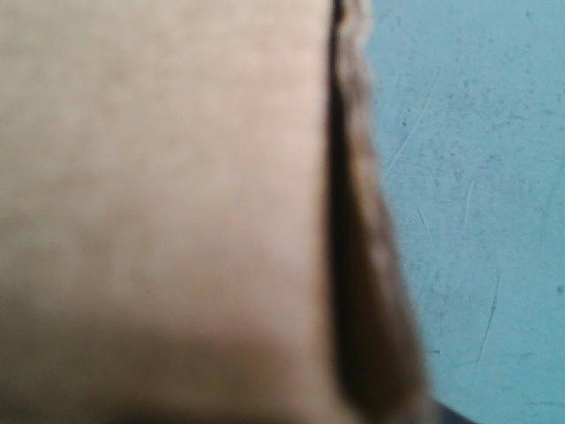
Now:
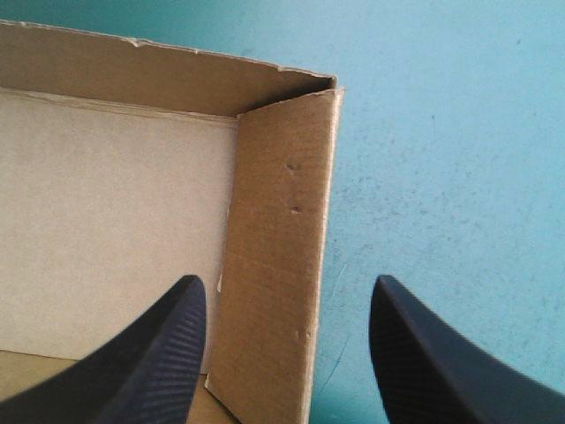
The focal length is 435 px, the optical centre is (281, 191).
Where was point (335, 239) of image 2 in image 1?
[451, 155]
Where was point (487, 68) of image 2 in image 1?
out of view
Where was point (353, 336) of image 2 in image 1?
[503, 273]
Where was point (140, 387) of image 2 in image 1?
on the gripper
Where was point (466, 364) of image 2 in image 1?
on the gripper
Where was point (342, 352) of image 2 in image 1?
[492, 294]
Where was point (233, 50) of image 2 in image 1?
out of view
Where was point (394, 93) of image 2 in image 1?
out of view
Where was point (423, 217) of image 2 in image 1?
[551, 121]
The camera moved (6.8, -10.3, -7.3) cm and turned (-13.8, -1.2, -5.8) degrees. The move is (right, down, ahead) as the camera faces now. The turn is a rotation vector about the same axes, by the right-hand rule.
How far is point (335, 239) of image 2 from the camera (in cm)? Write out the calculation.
Same point in image 1: (451, 155)
Lens distortion: small
With the camera's turn undone = (451, 155) rotated by (13.8, 1.2, 5.8) degrees = (478, 64)
Parallax in y = 64 - 239 = -175 px
Pixels from centre = 64 - 191 = -127 px
Depth = (focal length × move down - pixels from centre × move ahead) / parallax = (435 × (-10.3) - (-127) × (-7.3)) / (-175) = (-4480.5 - 927.1) / (-175) = -5407.6 / (-175) = 30.9 cm
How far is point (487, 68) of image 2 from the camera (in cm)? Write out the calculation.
Same point in image 1: out of view, so can't triangulate
Depth by eye ≈ 31.7 cm
